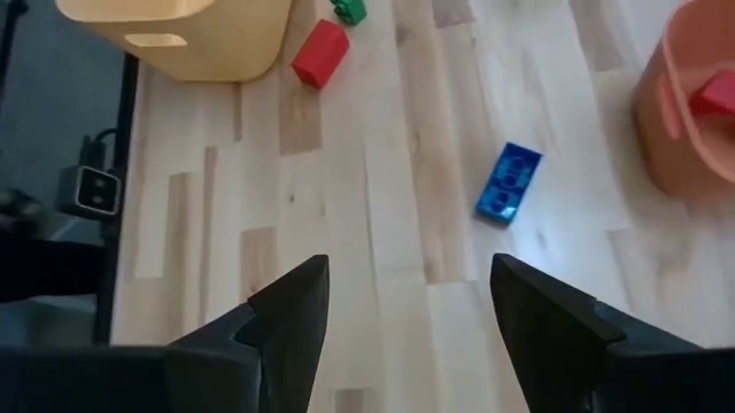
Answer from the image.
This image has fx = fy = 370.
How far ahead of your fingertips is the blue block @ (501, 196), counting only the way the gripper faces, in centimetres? 20.4 centimetres
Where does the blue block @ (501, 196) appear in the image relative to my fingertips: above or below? above
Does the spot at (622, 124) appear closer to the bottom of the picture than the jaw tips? no
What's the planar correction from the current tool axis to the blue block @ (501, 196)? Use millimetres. right 98 millimetres, then down 45 millimetres
